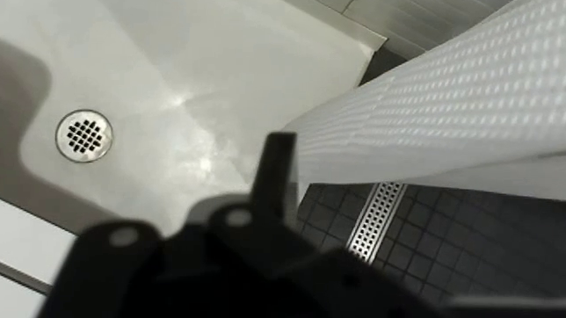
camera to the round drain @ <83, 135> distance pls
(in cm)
151.2

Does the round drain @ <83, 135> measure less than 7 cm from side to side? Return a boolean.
false

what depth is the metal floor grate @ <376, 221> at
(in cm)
153.1

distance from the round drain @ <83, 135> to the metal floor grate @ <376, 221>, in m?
0.717

